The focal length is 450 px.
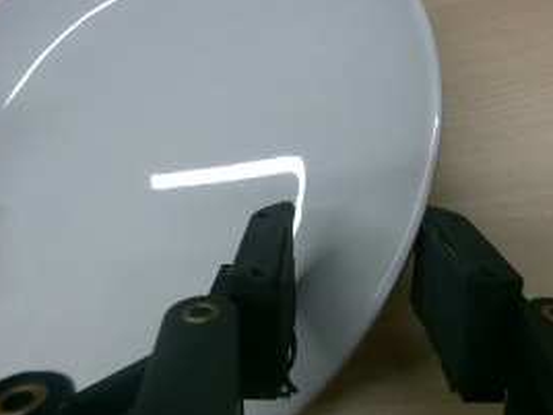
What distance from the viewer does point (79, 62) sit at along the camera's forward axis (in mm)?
189

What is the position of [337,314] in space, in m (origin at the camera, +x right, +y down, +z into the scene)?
(0.012, 0.021, 0.087)

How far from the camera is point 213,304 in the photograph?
0.071 m

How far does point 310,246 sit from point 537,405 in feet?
0.183

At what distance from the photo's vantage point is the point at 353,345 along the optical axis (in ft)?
0.274

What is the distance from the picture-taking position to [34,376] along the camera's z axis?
62mm

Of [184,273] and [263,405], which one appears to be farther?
[184,273]

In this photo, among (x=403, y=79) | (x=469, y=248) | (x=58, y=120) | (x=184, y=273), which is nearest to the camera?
(x=469, y=248)

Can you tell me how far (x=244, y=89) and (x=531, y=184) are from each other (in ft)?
0.314

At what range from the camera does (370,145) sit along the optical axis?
0.108m

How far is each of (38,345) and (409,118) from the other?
0.123 meters

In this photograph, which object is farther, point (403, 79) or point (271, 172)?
point (271, 172)

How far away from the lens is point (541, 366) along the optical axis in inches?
2.24

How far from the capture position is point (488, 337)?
69 millimetres

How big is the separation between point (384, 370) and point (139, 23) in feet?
0.520

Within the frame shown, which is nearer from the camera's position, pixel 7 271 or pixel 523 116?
pixel 523 116

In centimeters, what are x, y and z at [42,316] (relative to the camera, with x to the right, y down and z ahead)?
(-7.2, 3.4, 14.6)

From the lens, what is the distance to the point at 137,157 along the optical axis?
0.167 metres

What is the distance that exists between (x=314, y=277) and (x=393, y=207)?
0.073 ft

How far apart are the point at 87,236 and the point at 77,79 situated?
0.068 meters

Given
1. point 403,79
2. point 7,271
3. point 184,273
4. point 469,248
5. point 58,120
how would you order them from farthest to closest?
point 58,120
point 7,271
point 184,273
point 403,79
point 469,248

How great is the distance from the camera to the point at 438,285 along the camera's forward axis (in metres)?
0.079

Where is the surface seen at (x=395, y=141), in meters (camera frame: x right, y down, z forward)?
(0.027, -0.015, 0.101)
